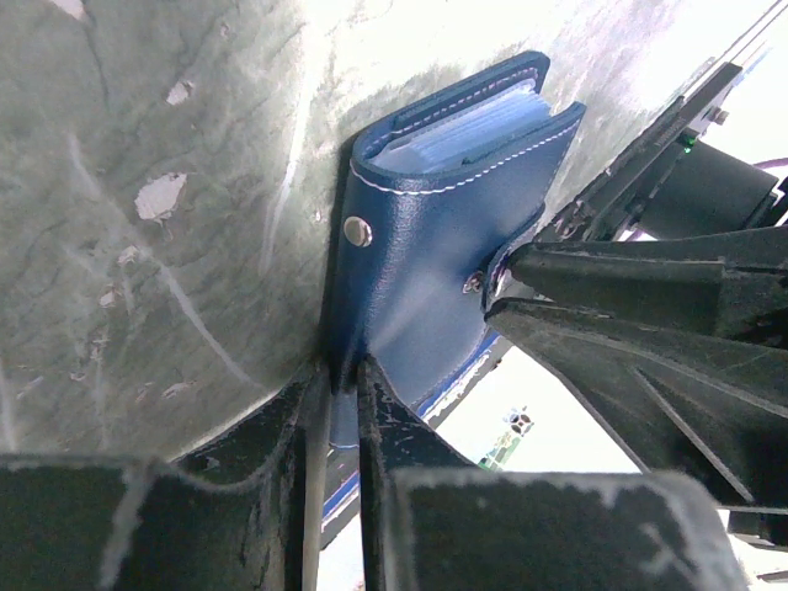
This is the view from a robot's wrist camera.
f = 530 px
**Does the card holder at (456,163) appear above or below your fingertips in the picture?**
above

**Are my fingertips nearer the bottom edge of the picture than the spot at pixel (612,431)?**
nope

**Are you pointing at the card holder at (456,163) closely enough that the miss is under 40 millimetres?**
nope

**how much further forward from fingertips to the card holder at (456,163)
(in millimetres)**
13 millimetres

